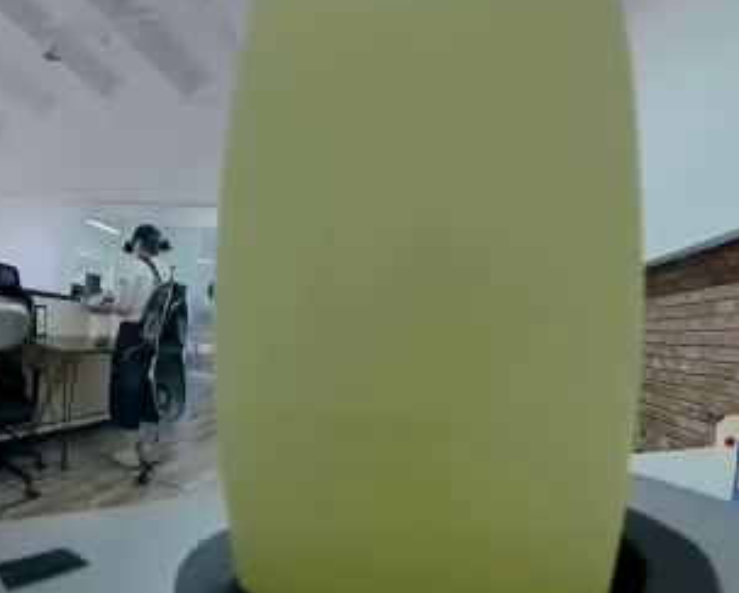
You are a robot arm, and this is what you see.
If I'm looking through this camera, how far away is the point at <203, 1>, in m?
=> 2.5
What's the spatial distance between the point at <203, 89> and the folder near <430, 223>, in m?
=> 5.2
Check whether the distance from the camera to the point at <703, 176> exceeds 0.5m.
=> Yes.
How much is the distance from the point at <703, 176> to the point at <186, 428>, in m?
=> 4.2
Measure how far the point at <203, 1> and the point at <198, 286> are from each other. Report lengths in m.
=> 4.0
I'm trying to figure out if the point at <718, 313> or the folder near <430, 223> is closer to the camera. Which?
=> folder near <430, 223>
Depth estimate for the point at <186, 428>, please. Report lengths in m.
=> 3.4
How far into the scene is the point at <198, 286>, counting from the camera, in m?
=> 5.7
